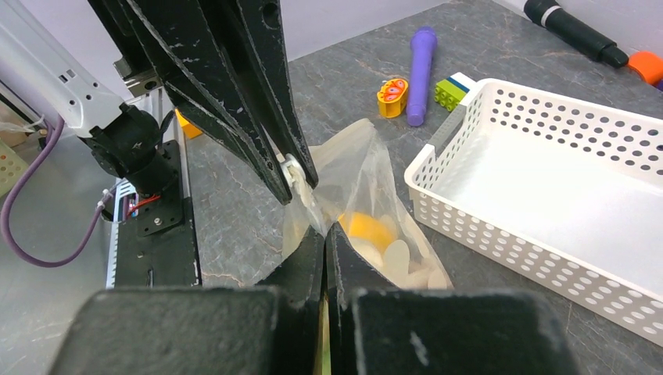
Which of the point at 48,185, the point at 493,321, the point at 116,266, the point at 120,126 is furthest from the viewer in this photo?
the point at 48,185

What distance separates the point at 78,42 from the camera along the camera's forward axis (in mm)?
637

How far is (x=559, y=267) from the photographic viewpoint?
309 millimetres

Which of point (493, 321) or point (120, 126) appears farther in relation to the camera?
point (120, 126)

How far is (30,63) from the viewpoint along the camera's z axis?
1.187 feet

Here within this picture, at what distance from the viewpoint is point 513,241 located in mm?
324

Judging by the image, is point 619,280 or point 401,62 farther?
point 401,62

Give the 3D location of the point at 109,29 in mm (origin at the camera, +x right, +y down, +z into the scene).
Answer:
(-90, -65, 137)

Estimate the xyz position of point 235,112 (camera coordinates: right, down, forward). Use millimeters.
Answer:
(-38, -31, 138)

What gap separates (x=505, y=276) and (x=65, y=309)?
554 mm

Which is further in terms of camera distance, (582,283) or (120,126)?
(120,126)

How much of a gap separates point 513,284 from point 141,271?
0.47m

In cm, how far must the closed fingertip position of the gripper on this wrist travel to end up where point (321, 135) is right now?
42.7

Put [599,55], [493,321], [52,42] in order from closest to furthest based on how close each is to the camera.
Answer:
[493,321], [52,42], [599,55]

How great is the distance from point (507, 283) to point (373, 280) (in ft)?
1.13

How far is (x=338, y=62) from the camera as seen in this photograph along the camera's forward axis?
0.69 m

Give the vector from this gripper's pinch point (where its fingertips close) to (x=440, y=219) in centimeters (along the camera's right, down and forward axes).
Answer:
(12.8, 1.8, 23.5)

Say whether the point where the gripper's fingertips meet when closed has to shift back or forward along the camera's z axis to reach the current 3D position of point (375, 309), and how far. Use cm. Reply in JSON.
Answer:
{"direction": "back", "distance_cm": 11.7}

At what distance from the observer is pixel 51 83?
1.243ft

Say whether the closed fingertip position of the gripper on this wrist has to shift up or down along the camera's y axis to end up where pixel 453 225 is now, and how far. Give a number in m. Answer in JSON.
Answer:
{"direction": "down", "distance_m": 0.024}

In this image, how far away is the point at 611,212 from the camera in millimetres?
386

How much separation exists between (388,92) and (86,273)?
52.7 centimetres

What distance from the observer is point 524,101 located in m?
0.43

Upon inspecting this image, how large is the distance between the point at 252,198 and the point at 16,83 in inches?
21.67

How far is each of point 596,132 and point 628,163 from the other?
0.172ft

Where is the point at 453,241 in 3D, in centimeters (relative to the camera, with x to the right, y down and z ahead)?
(14.8, 6.4, 40.5)

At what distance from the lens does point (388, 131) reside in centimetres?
53.8
